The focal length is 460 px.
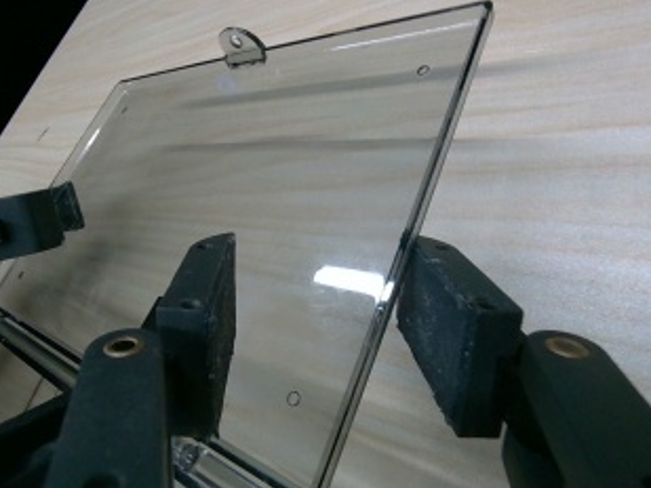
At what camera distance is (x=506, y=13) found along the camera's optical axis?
0.17 m

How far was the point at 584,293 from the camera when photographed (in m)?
0.12

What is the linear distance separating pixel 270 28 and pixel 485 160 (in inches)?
6.20

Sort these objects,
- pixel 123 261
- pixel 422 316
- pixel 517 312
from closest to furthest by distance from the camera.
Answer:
pixel 517 312 < pixel 422 316 < pixel 123 261

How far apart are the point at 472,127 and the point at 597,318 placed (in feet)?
0.23

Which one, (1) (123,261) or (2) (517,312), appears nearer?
(2) (517,312)

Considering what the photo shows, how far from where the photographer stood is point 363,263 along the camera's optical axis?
0.493 ft

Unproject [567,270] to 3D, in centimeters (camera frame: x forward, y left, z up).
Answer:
(12.0, -6.0, -0.7)

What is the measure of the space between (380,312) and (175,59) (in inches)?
9.26

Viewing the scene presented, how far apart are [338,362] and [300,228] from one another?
2.13 inches

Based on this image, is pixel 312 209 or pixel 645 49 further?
pixel 312 209

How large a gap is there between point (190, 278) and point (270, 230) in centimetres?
9.9

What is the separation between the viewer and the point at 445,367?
3.22 inches

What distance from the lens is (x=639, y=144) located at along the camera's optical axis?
4.94 inches

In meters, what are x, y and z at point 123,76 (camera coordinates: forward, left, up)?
(0.325, 0.150, 0.124)

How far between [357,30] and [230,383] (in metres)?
0.16

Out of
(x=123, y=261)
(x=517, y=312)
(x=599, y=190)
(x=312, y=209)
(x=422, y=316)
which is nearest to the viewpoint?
(x=517, y=312)

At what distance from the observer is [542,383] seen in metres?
0.07

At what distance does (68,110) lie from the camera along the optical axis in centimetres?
35.5

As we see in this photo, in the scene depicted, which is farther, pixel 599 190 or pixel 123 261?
pixel 123 261

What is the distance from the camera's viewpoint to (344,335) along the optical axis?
142 millimetres

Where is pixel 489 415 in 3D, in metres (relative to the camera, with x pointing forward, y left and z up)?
(0.077, -0.026, -0.028)

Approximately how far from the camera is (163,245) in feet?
0.69
